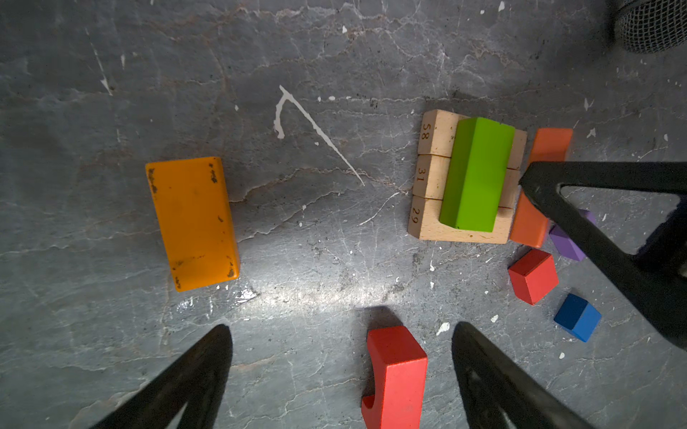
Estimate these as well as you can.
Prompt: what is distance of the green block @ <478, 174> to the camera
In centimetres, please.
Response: 13.8 centimeters

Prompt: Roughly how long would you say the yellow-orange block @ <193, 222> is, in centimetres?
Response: 5.8 centimeters

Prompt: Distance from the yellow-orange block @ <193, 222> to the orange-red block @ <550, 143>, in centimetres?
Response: 18.5 centimeters

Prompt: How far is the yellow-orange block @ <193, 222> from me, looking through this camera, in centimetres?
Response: 11.3 centimeters

